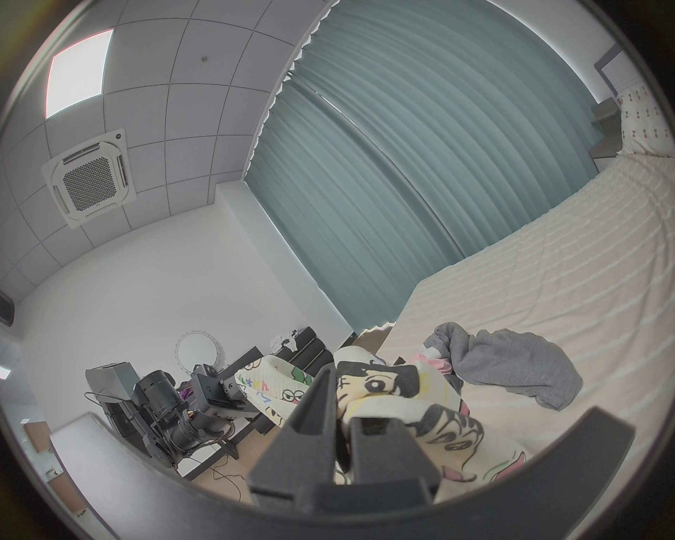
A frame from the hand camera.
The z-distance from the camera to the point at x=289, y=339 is 1.97 m.
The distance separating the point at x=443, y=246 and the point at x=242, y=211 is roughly 2.41 m.
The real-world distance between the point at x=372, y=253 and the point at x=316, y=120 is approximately 1.41 m.
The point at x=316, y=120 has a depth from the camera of 1.43 m.
